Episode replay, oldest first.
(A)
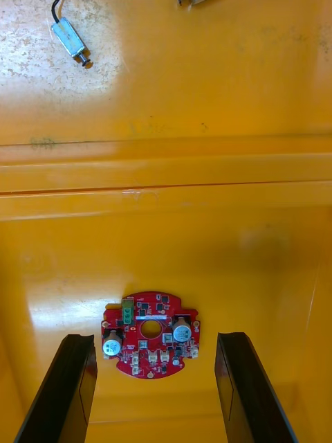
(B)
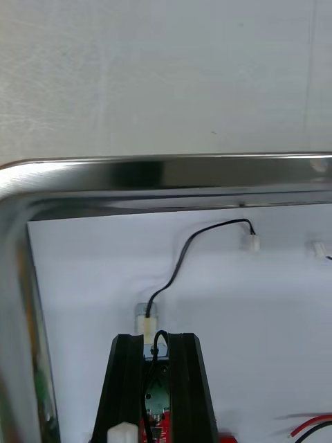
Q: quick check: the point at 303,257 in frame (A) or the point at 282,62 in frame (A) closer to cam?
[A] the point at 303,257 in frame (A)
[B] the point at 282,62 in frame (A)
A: [B]
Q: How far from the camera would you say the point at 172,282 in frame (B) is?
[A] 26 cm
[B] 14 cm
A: [B]
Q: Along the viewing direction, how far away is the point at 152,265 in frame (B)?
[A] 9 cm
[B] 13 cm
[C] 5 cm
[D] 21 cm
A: [B]
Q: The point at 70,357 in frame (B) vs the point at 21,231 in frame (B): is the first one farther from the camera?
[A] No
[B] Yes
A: [B]
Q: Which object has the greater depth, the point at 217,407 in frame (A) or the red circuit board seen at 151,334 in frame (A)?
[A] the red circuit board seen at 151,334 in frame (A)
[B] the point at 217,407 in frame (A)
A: [B]
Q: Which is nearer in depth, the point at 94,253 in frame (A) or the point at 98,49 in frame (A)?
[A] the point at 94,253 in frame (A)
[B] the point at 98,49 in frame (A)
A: [B]
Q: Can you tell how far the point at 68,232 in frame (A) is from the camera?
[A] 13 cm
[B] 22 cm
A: [B]
